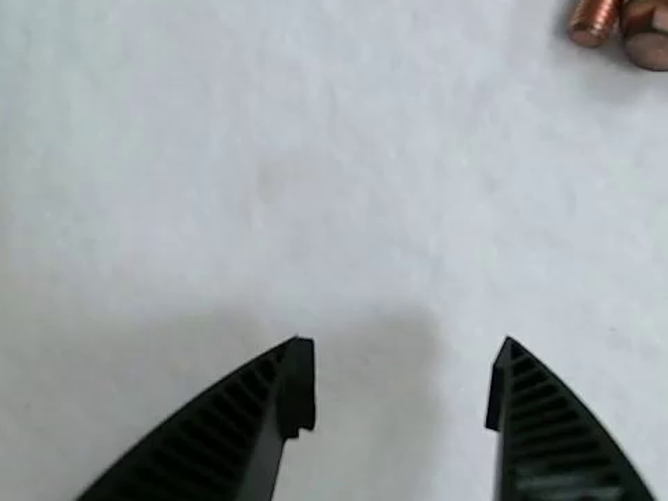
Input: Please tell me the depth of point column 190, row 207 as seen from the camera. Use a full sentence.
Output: Seen from the camera, point column 190, row 207 lies at a depth of 14.8 centimeters.
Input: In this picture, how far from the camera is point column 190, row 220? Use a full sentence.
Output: Point column 190, row 220 lies at roughly 14.8 centimeters from the camera.
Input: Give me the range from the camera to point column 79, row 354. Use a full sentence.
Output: In camera coordinates, point column 79, row 354 has a depth of 14.3 centimeters.
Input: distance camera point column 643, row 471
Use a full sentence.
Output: From the viewpoint of this photo, point column 643, row 471 is 13.7 centimeters away.
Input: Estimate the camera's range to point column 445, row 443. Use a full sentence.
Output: In camera coordinates, point column 445, row 443 has a depth of 13.8 centimeters.
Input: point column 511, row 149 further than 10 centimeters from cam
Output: Yes.
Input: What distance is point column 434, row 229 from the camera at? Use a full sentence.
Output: From the viewpoint of this photo, point column 434, row 229 is 14.6 centimeters away.
